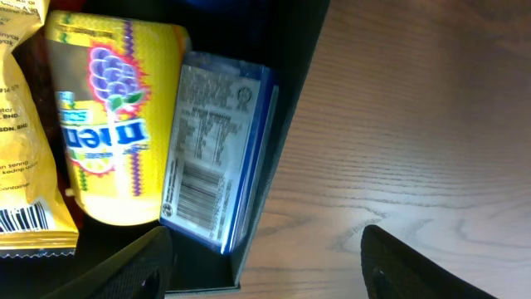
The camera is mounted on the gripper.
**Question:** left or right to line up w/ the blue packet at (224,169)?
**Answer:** left

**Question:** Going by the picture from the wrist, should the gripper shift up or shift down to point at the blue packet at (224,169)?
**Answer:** up

